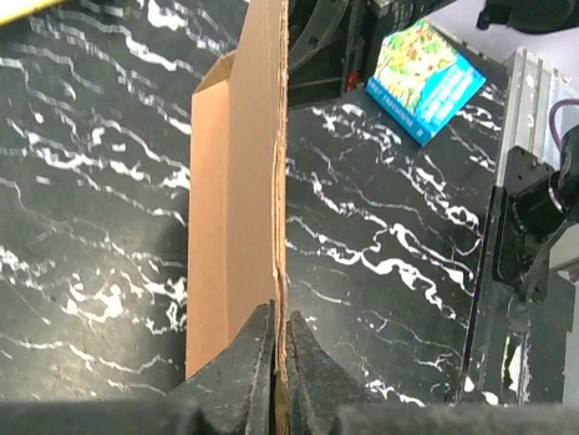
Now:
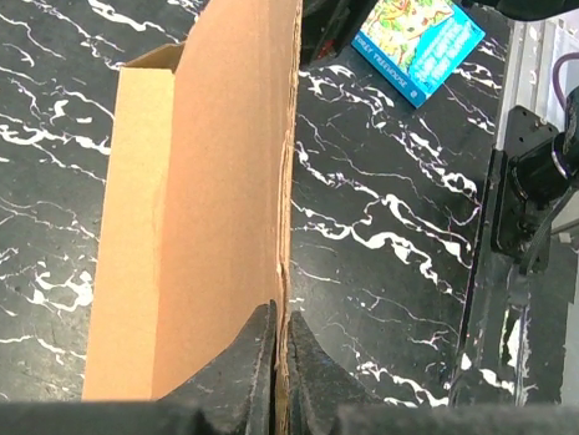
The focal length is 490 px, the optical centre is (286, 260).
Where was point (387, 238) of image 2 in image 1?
[395, 265]
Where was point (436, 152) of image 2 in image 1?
[440, 187]
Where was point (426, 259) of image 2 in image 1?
[431, 286]
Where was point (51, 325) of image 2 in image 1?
[83, 334]
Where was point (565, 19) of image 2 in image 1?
[560, 67]
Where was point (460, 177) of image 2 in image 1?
[462, 210]
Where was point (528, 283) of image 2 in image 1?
[528, 311]
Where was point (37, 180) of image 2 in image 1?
[75, 200]
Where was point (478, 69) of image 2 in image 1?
[479, 112]
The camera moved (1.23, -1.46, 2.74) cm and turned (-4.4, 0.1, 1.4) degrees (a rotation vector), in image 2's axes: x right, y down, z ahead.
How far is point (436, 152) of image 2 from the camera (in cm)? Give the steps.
Match in image 1: (440, 187)
Lens distortion: small
Corrected for the turn = (440, 187) rotated by (4.4, -0.1, -1.4) degrees = (439, 144)
Shift in y = 144 - 152 = -8 px, too small to triangulate
Depth ≈ 51.5 cm
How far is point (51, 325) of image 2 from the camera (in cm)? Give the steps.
Match in image 1: (83, 334)
Lens distortion: small
Corrected for the turn = (83, 334) rotated by (4.4, -0.1, -1.4) degrees = (85, 301)
Shift in x = 85 - 51 = 34 px
Pixels from centre = 85 - 286 = -201 px
Depth = (focal length · move right - pixels from centre · move ahead) / shift = (490 · 1.23 - (-201) · 2.74) / 34 = (602.7 - (-550.74)) / 34 = 1153.44 / 34 = 33.9 cm
